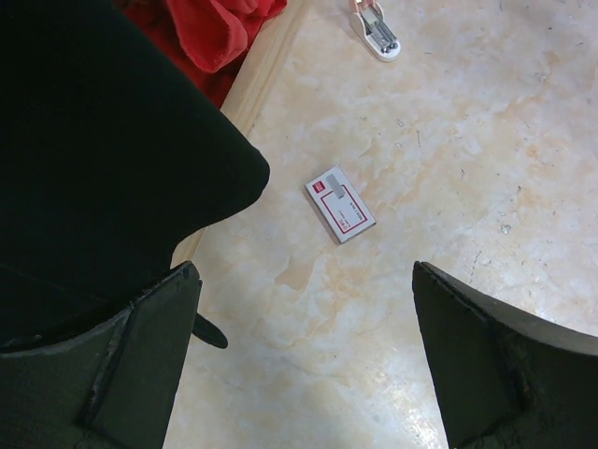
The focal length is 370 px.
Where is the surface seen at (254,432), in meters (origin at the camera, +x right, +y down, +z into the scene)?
(-0.043, 0.181, 0.316)

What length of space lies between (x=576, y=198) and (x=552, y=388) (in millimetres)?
353

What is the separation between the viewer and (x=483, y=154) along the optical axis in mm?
360

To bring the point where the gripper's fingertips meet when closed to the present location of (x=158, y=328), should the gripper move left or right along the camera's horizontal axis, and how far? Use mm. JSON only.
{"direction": "left", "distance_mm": 44}

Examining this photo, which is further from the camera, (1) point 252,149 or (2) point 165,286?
(1) point 252,149

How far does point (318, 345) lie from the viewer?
329mm

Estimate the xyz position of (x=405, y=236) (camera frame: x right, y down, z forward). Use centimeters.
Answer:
(9.7, 1.1, 34.7)

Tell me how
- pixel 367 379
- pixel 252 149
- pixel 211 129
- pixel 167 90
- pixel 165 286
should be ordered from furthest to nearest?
pixel 367 379 > pixel 252 149 > pixel 211 129 > pixel 167 90 > pixel 165 286

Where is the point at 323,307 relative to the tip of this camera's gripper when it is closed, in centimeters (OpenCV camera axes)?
(1.8, 5.7, 18.8)

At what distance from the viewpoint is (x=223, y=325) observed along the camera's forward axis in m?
0.341

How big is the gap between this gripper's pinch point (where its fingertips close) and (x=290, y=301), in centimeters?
20.0

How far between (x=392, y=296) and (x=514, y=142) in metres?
0.197

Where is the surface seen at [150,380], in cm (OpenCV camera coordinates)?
(-4.4, 4.4, 10.4)

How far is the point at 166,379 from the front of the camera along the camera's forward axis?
4.53 inches

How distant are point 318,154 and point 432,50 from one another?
0.571 feet

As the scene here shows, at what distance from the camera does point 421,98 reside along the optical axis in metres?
0.382

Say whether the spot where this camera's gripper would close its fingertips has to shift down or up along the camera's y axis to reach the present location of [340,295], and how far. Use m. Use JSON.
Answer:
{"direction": "down", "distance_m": 0.046}

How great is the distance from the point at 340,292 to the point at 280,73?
249 mm

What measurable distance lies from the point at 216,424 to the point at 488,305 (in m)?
0.300

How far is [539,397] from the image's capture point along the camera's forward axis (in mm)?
67

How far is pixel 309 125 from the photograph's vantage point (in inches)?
15.23

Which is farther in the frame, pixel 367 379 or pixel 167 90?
pixel 367 379

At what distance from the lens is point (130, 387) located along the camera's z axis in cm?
9.2

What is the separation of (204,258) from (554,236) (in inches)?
13.04

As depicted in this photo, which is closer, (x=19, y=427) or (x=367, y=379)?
(x=19, y=427)

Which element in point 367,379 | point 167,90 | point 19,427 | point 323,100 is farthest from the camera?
point 323,100

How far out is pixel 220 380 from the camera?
0.329 m
